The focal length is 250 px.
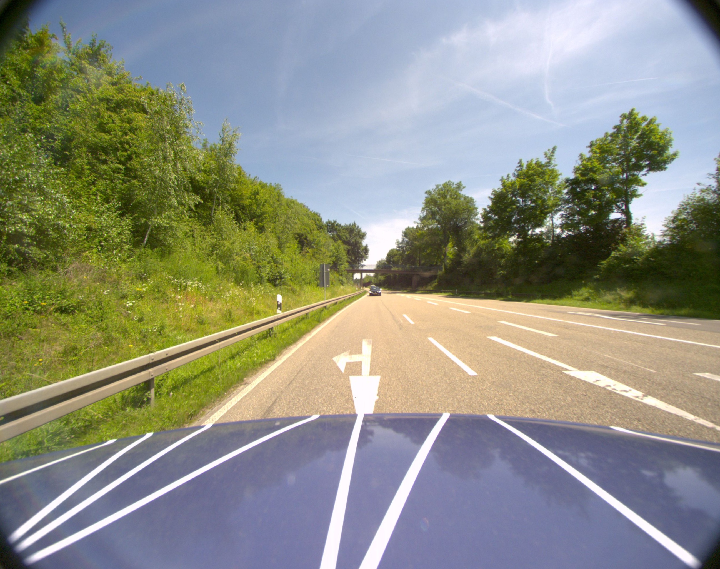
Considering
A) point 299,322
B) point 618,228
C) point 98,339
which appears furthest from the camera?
point 618,228

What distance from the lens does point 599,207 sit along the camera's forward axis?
20817mm

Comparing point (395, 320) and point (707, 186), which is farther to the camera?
point (707, 186)

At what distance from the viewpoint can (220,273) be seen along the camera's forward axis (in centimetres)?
1431

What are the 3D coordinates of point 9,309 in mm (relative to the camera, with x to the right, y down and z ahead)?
(-7276, 457, 5220)

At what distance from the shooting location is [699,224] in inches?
576

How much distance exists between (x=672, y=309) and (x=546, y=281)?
461 inches

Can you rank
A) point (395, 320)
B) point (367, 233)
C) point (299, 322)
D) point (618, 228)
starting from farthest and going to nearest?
point (367, 233)
point (618, 228)
point (395, 320)
point (299, 322)

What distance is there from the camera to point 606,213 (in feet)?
66.4

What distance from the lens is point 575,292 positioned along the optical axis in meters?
20.6

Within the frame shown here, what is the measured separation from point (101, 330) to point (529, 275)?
33392mm

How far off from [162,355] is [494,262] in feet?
123

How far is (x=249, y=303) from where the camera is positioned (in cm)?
1303

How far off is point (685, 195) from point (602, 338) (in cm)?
1873

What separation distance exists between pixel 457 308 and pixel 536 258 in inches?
692

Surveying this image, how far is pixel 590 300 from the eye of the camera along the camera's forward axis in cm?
1895

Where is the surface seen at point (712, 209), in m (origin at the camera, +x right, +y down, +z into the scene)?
(19.17, -4.25, 13.79)

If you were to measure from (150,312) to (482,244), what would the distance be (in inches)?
1555

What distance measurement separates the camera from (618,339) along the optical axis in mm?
6935

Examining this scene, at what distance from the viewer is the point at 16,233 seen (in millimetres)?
6232

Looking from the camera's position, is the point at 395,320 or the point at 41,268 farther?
the point at 395,320

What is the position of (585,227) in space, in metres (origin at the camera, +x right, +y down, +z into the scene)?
(20.22, -5.40, 22.84)

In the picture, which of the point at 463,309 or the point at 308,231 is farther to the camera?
the point at 308,231
